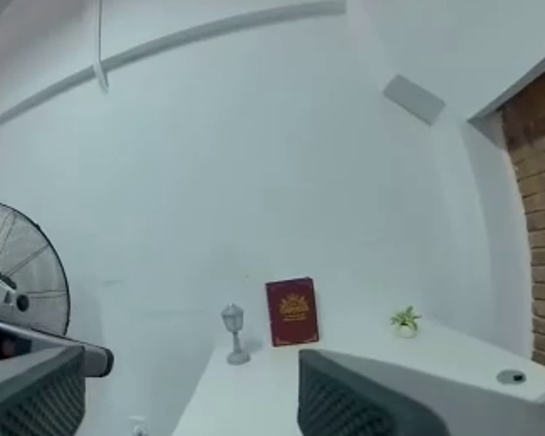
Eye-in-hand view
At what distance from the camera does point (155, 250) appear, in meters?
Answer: 0.904
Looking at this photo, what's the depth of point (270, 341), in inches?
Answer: 34.8
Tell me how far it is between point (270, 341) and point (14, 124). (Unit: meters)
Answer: 1.823
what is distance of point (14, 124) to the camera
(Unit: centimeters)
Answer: 94.0
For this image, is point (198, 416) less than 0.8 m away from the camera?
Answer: Yes.
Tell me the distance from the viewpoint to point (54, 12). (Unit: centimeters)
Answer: 99.0
